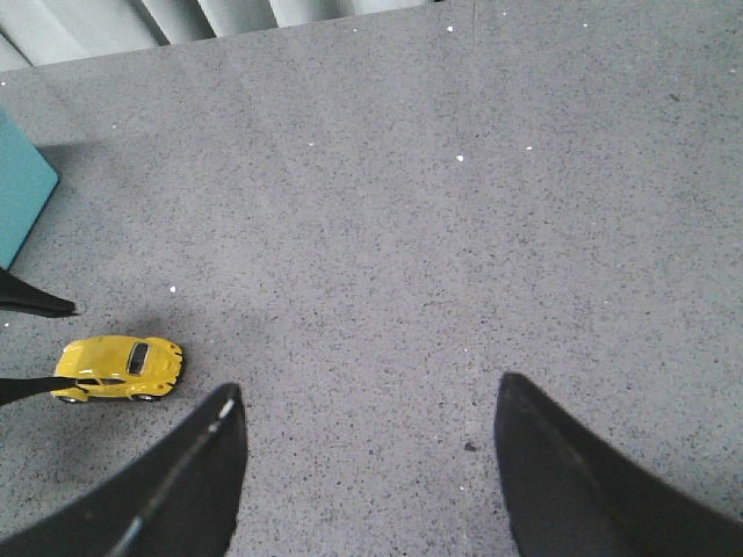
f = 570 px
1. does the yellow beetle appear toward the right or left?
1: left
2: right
1: left
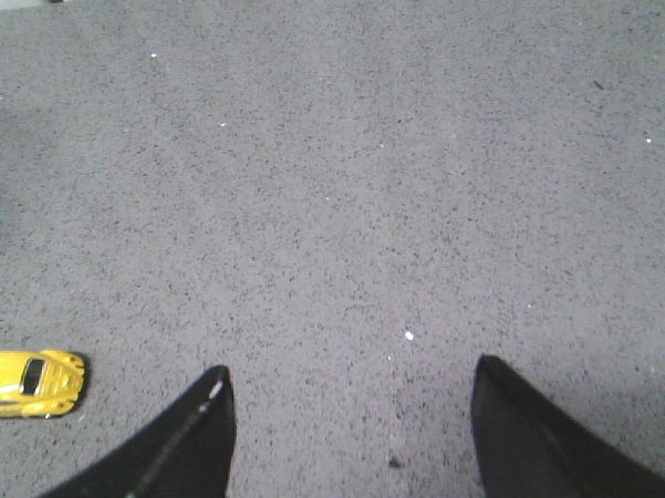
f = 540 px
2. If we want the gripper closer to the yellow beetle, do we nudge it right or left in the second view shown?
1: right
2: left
2: left
